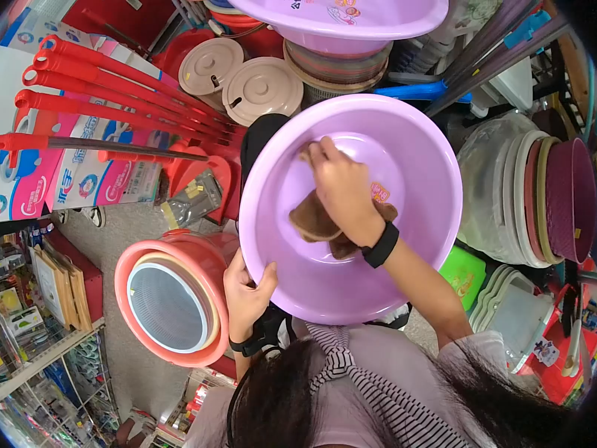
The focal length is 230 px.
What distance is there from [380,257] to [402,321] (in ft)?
0.767

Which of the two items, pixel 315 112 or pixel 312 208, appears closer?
pixel 315 112

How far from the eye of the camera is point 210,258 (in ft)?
1.755

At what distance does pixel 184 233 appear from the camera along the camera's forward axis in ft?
1.764

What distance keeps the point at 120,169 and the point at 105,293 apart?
85.1 centimetres

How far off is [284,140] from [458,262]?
64.0 centimetres

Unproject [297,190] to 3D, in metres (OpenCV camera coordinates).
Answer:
(-0.001, -0.055, 0.376)

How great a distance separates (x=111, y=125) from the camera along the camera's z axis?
0.395 m

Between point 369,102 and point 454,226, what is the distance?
22.9 centimetres

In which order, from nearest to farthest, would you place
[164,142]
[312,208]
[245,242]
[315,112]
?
1. [315,112]
2. [245,242]
3. [312,208]
4. [164,142]

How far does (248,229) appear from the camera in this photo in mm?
260

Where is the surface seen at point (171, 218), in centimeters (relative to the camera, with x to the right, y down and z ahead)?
(-49.9, -2.0, 79.9)

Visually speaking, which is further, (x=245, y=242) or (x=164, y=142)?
(x=164, y=142)

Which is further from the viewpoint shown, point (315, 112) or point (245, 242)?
point (245, 242)

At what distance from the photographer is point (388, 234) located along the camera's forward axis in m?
0.276

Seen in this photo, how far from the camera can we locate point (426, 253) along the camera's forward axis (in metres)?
0.343

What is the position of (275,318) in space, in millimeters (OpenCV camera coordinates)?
(-35, 146, 331)

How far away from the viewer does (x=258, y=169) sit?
0.778 ft

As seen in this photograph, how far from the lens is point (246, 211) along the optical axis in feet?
0.821

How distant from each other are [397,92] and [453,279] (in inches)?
21.81

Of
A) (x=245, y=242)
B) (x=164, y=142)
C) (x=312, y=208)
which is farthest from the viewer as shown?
(x=164, y=142)

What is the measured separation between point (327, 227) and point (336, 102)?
0.194 m

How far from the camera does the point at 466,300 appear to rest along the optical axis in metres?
0.576
